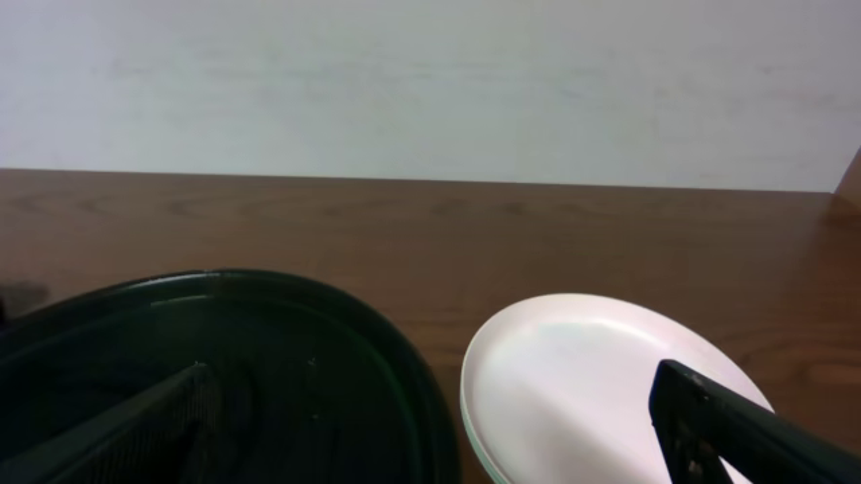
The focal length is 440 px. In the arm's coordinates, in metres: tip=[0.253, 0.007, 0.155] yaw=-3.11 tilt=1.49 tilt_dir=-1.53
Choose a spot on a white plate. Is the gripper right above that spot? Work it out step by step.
White plate: at (592, 378)
Spot straight below the gripper: below the image
Offset right in the image ≈ 0.115 m
Offset up in the image ≈ 0.158 m
Image right, in the arm's axes = (cos(yaw), sin(yaw)) = (cos(-3.11), sin(-3.11)) = (-1.000, -0.032)
Image up, in the arm's axes = (-sin(yaw), cos(yaw)) = (0.032, -1.000)
Move = offset right * image right + offset up * image up = 0.115 * (-1.000, -0.032) + 0.158 * (0.032, -1.000) = (-0.110, -0.162) m
New position = tip + move = (0.253, 0.007) + (-0.110, -0.162) = (0.143, -0.155) m
Length of the move = sqrt((-0.110)^2 + (-0.162)^2) = 0.196 m
Lined up (within 0.02 m)? 0.196 >= 0.02, so no
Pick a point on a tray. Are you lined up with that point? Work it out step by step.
Tray: at (269, 350)
Spot straight below the gripper: below the image
Offset right in the image ≈ -0.121 m
Offset up in the image ≈ 0.179 m
Image right, in the arm's axes = (cos(yaw), sin(yaw)) = (cos(-3.11), sin(-3.11)) = (-1.000, -0.032)
Image up, in the arm's axes = (-sin(yaw), cos(yaw)) = (0.032, -1.000)
Move = offset right * image right + offset up * image up = -0.121 * (-1.000, -0.032) + 0.179 * (0.032, -1.000) = (0.127, -0.175) m
New position = tip + move = (0.253, 0.007) + (0.127, -0.175) = (0.380, -0.168) m
Length of the move = sqrt(0.127^2 + (-0.175)^2) = 0.216 m
Lined up (within 0.02 m)? 0.216 >= 0.02, so no
